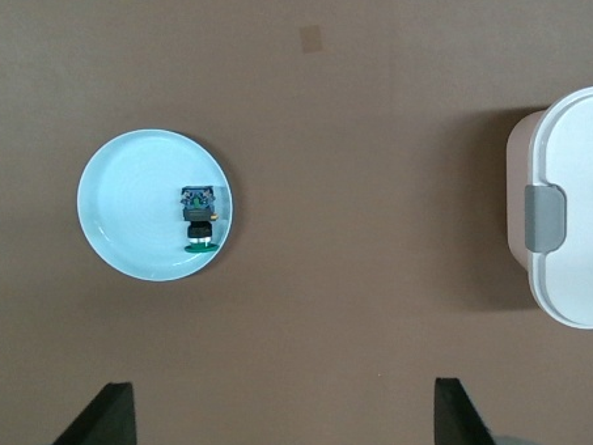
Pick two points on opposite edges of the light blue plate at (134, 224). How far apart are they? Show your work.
True size: about 18.4 cm
Opposite edges: (155, 130), (155, 280)
Size in the image = 280 - 130 = 150 px
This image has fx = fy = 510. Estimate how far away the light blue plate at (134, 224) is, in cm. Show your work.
Depth = focal length * true size / size in the image = 510 * 18.4 / 150 = 62.6 cm
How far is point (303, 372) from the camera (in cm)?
66.2
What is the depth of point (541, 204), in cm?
47.2
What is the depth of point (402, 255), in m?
0.639
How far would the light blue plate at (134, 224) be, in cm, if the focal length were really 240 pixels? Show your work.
Depth = focal length * true size / size in the image = 240 * 18.4 / 150 = 29.4 cm
